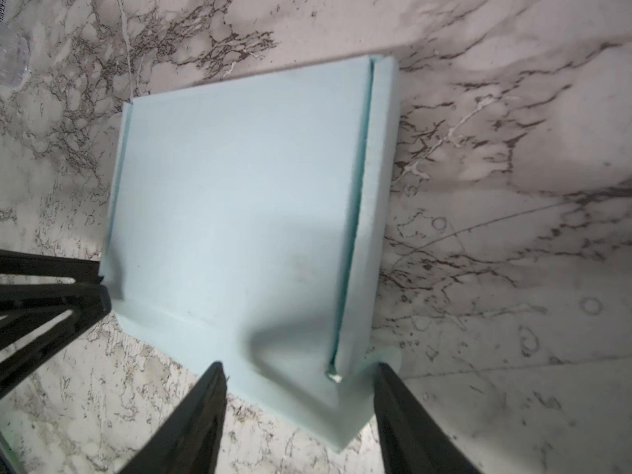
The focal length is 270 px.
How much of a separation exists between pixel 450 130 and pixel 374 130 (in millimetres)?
50

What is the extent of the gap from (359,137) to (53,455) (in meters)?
0.376

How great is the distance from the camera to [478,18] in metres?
0.114

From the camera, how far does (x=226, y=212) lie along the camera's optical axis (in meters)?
0.109

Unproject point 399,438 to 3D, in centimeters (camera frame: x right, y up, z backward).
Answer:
(2.2, -5.0, -7.4)

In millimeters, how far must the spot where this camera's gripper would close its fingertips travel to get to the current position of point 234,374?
31

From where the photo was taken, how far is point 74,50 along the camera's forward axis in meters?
0.269

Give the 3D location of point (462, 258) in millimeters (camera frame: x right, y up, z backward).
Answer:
(60, -8, -114)

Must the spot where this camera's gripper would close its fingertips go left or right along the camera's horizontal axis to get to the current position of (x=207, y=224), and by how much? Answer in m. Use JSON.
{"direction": "left", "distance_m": 0.041}

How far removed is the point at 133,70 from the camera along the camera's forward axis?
0.720 feet

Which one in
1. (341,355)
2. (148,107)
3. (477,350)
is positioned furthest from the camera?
(148,107)

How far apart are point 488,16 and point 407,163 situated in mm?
64

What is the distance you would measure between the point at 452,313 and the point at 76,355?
12.20 inches

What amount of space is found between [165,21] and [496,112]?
24.7 centimetres

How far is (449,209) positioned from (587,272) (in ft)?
0.155

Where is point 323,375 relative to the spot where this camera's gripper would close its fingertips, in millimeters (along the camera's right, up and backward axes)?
(9, 5, 7)

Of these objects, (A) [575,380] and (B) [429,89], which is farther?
(B) [429,89]

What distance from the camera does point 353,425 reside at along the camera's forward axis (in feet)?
0.317

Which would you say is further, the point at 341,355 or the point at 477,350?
the point at 477,350

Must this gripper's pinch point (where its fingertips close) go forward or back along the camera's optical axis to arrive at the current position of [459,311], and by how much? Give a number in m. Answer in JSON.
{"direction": "forward", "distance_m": 0.018}

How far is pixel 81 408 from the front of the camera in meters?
0.226

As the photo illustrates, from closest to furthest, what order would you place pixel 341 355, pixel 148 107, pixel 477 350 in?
1. pixel 341 355
2. pixel 477 350
3. pixel 148 107

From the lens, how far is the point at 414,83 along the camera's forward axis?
0.407 feet

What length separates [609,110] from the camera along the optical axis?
0.319 ft

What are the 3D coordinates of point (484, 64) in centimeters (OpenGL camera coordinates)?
(7.0, 6.7, -11.3)

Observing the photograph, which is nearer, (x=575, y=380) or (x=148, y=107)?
(x=575, y=380)

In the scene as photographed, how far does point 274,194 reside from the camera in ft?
0.326
